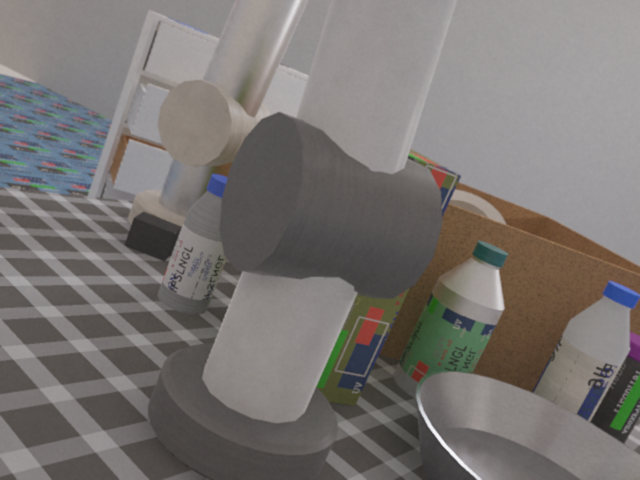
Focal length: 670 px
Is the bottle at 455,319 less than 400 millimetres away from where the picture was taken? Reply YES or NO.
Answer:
NO.
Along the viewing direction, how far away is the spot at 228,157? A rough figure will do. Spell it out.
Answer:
Seven hundred twenty-seven millimetres.
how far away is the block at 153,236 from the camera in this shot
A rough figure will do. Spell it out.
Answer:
Six hundred eighty-nine millimetres.
